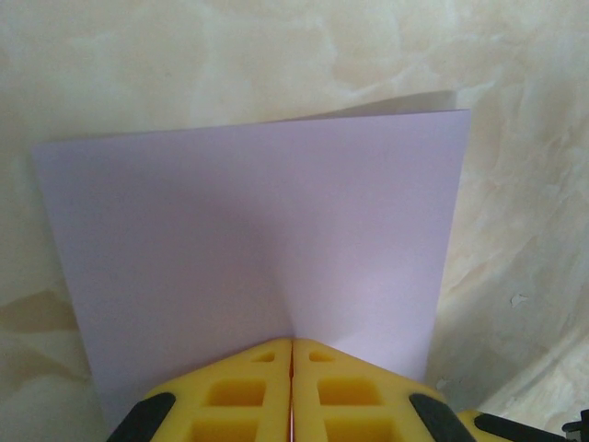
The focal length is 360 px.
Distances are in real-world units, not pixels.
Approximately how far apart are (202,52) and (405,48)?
0.163 ft

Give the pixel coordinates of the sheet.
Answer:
(258,229)

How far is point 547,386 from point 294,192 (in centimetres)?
23.7

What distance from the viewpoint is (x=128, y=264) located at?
66 millimetres

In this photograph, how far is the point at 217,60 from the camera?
0.208 feet

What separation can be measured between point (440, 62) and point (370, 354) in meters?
0.086

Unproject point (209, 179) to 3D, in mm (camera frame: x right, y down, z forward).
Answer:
(-15, -9, 69)

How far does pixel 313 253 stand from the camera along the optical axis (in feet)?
0.289

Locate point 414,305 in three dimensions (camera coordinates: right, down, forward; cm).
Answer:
(4.1, 2.6, 11.8)

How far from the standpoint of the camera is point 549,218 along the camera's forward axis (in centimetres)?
15.3

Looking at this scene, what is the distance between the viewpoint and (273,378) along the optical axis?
0.070m

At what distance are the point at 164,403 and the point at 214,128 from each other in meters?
0.049

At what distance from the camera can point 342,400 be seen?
0.242 ft

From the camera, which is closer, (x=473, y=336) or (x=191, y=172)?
(x=191, y=172)

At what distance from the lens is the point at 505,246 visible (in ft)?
0.459

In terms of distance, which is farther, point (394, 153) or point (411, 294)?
point (411, 294)

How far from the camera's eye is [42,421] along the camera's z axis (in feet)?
0.215

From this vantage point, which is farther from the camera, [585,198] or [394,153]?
[585,198]
